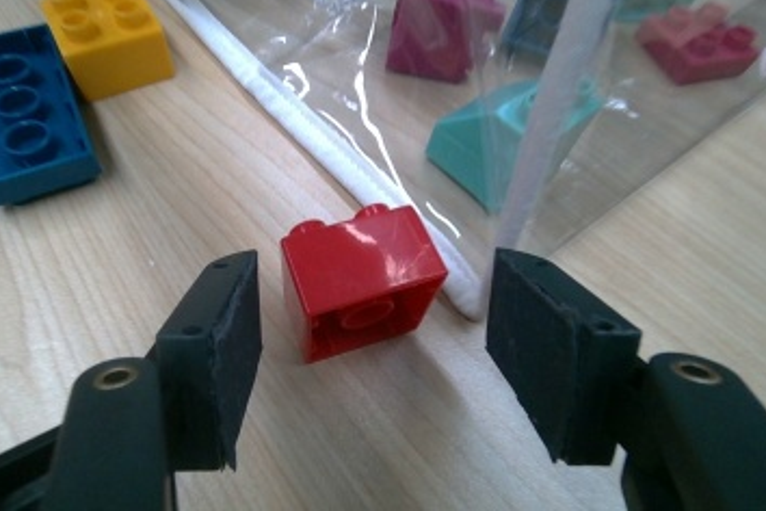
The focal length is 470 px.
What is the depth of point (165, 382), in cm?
6.6
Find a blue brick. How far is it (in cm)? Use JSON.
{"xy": [14, 111], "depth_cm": 14.4}
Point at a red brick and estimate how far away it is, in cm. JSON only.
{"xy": [362, 278], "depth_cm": 9.8}
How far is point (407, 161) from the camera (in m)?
0.153
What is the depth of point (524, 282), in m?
0.081
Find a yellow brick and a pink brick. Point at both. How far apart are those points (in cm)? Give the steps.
Yellow brick: pixel (107, 33), depth ≈ 14.8 cm
Pink brick: pixel (702, 42), depth ≈ 17.8 cm
Offset in the image plane ≈ 21.3 cm
Depth offset = 17.8 - 14.8 = 3.0 cm
Distance = sqrt(offset in the image plane^2 + depth offset^2) = sqrt(21.3^2 + 3.0^2) = 21.5 cm
